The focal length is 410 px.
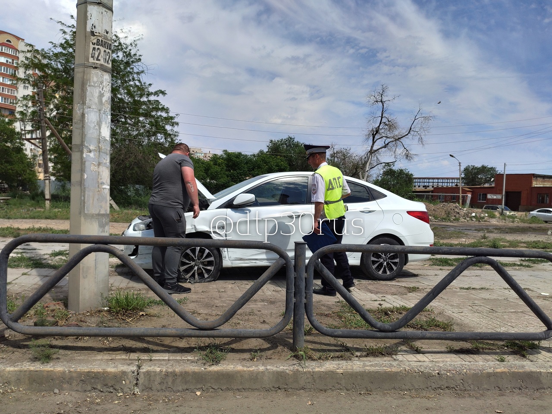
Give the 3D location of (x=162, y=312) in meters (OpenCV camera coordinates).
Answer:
(-1.10, 1.02, 4.03)

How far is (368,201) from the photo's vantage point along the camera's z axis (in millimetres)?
6516

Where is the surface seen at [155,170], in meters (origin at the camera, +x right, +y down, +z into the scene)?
(-1.45, -0.45, 5.02)

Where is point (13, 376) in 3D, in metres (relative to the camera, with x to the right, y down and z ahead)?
(-1.78, 1.15, 2.81)

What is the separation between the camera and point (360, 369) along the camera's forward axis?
301 cm

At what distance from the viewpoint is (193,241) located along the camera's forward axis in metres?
3.03

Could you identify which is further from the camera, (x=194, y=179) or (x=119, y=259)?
(x=194, y=179)

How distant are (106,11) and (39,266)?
4045 millimetres

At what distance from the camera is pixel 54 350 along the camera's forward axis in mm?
3082

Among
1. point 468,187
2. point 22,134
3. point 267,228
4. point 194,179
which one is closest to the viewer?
point 194,179

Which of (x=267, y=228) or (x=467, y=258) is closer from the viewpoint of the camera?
(x=467, y=258)

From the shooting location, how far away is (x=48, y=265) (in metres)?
6.37

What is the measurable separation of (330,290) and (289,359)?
193 cm

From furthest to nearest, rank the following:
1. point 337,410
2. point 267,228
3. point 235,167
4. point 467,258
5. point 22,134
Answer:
point 235,167
point 22,134
point 267,228
point 467,258
point 337,410

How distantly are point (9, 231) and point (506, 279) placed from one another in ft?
35.7

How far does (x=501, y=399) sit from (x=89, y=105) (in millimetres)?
4206

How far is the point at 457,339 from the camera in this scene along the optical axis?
3350 mm

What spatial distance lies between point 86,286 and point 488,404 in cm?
345

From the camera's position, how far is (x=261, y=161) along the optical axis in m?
51.7

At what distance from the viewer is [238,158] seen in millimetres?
49500

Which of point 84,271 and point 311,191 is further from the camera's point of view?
point 311,191

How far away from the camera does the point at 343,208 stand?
211 inches

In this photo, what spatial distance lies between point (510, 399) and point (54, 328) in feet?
11.0
